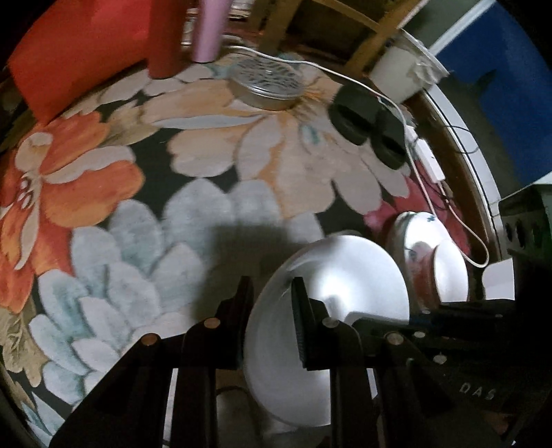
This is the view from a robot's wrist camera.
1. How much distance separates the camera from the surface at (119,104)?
22.1 cm
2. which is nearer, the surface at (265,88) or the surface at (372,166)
the surface at (265,88)
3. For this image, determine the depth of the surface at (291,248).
25.0 cm
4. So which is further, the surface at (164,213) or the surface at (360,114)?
the surface at (360,114)
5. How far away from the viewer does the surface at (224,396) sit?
16.9 cm
